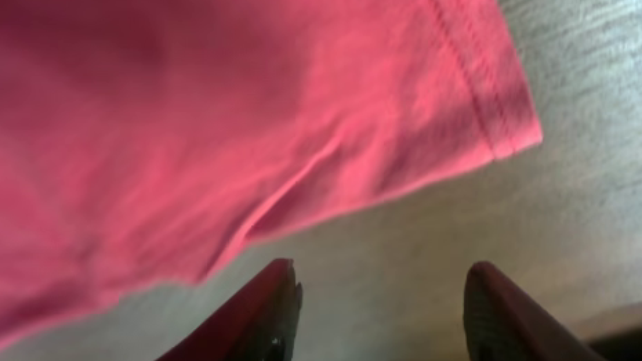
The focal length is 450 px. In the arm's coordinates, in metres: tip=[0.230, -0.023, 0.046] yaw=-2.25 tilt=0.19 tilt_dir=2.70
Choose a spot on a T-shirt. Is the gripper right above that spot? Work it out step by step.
T-shirt: pixel (232, 65)
Where the gripper would land: (372, 129)
Gap right in the image ≈ -0.039 m
Gap up in the image ≈ 0.023 m
Image right, in the arm's axes = (cos(yaw), sin(yaw)) = (cos(-2.25), sin(-2.25)) = (-0.628, -0.778)
Image up, in the arm's axes = (-sin(yaw), cos(yaw)) = (0.778, -0.628)
Move = gap right × image right + gap up × image up = -0.039 × (-0.628, -0.778) + 0.023 × (0.778, -0.628) = (0.042, 0.016) m
Goal = tip + move = (0.230, -0.023) + (0.042, 0.016) = (0.272, -0.007) m
Distance to move = √(0.042² + 0.016²) = 0.045 m
Lined up (within 0.02 m)? 0.045 ≥ 0.02, so no
